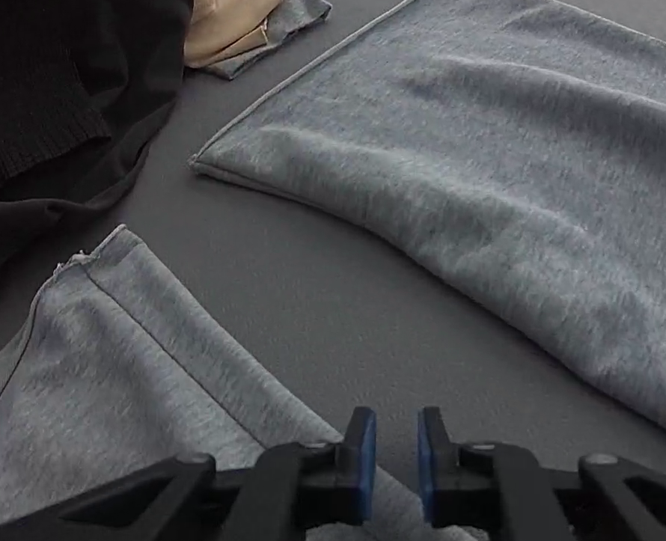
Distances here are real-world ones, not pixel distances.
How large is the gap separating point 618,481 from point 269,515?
0.05m

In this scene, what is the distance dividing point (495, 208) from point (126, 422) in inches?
6.38

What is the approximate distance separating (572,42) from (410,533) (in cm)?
28.8

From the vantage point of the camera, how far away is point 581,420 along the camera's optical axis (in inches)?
6.37

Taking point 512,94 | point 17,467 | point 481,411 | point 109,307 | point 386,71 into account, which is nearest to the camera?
point 481,411

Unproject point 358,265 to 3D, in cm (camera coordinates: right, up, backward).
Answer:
(1.0, 0.2, -22.0)

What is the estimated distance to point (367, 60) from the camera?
0.31 metres

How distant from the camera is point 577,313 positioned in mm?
175

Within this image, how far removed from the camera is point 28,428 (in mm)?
203

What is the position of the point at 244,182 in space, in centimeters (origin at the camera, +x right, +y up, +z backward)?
(-4.2, 4.1, -26.0)

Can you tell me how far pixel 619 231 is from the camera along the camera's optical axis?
20.2 cm

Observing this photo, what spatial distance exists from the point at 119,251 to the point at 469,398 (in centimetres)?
16.8

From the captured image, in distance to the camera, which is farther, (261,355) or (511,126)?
(511,126)

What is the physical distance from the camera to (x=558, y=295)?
0.588 ft

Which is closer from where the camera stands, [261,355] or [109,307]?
[261,355]

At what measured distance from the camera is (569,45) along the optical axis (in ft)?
0.96

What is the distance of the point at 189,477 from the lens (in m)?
0.08

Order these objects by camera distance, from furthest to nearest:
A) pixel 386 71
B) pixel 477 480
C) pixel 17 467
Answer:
1. pixel 386 71
2. pixel 17 467
3. pixel 477 480

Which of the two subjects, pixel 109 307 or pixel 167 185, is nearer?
pixel 109 307

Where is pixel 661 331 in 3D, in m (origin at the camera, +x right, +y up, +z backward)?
(0.110, -0.021, -0.165)

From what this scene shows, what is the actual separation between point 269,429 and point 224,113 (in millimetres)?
197

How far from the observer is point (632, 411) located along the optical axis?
0.522 ft

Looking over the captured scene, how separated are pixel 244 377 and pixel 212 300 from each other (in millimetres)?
44
